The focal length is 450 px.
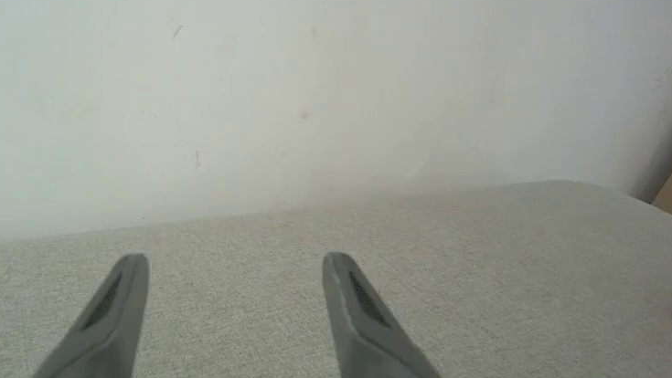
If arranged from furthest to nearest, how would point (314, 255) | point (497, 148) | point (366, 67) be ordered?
1. point (497, 148)
2. point (366, 67)
3. point (314, 255)

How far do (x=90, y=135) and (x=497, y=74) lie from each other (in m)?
0.520

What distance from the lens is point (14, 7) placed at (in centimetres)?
30.8

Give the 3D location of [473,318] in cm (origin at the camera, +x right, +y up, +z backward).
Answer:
(8.1, -7.9, -29.1)

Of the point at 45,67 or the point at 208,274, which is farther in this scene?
the point at 45,67

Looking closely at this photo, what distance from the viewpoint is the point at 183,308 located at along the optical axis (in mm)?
250

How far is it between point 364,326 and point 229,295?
204 millimetres

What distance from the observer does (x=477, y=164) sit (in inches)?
28.76

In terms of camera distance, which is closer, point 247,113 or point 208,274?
point 208,274

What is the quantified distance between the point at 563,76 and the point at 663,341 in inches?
20.02

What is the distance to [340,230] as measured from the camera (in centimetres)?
36.5

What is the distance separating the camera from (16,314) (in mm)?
223

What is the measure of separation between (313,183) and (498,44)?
0.975 ft

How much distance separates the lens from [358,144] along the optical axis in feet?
1.897

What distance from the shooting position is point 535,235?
421 mm

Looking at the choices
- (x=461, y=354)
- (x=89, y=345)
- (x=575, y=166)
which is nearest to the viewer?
(x=89, y=345)

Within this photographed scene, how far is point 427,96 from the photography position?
600mm

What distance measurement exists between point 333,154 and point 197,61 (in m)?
0.211

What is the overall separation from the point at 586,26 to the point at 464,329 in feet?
1.938

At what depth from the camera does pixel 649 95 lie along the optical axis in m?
0.899

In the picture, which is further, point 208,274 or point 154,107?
point 154,107

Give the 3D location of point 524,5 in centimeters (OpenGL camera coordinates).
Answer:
(22.9, 22.8, -61.2)

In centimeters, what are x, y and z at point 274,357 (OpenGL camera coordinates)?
(-3.2, -8.7, -22.9)
